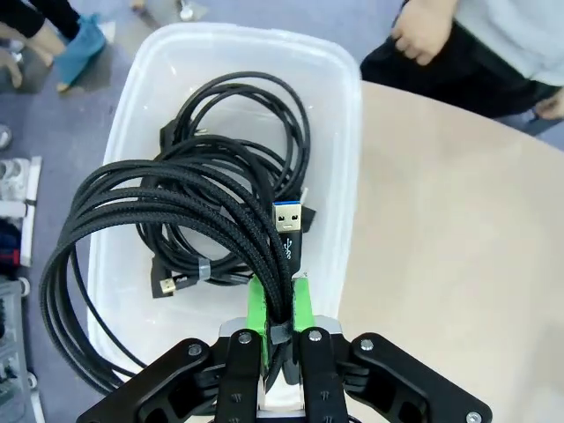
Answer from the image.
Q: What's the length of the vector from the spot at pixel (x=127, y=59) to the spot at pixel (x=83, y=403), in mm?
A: ~1637 millimetres
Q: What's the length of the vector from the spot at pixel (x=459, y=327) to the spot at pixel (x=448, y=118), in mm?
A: ~298 millimetres
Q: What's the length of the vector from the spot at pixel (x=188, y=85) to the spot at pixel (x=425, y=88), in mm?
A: ~516 millimetres
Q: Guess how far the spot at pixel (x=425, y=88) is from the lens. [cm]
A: 60.9 centimetres, roughly.
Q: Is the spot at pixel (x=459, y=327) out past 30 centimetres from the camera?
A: Yes.
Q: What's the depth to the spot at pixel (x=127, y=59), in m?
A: I'd estimate 1.220 metres.
